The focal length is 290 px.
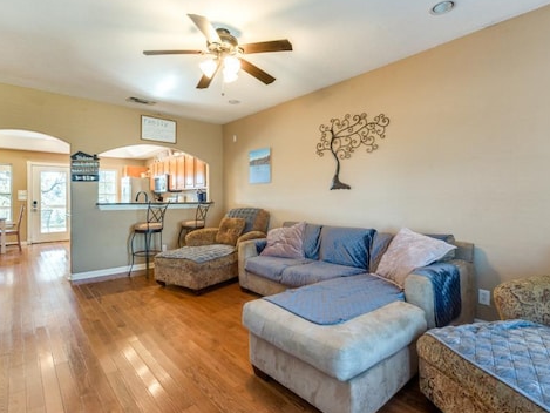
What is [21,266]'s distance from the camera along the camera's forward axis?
16.3 ft

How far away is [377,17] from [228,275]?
326 centimetres

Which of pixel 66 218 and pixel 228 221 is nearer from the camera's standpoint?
pixel 228 221

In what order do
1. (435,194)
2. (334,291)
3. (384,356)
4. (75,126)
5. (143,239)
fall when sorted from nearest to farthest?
1. (384,356)
2. (334,291)
3. (435,194)
4. (75,126)
5. (143,239)

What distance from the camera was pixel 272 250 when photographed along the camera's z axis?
352cm

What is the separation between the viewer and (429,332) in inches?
63.2

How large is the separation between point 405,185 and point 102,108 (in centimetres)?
429

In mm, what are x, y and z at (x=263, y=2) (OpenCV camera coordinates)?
(-86, -1500, 2053)

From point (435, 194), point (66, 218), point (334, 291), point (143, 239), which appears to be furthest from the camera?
point (66, 218)

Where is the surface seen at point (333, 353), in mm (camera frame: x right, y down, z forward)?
(285, 712, 1419)

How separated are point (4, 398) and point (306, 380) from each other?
182 cm

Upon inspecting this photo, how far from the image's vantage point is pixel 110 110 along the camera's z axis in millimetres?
4271

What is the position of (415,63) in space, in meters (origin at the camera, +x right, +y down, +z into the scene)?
(1.43, -1.45, 2.86)

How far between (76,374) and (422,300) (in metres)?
2.39

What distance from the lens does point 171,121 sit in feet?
15.9

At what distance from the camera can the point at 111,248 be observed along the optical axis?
442 centimetres

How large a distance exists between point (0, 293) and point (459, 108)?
552 centimetres

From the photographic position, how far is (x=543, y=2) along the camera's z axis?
6.88 feet

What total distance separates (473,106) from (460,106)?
103 millimetres

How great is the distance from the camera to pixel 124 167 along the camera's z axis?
842cm

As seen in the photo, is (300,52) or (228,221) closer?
(300,52)

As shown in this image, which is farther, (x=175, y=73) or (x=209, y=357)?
(x=175, y=73)

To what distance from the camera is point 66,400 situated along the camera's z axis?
1749 millimetres
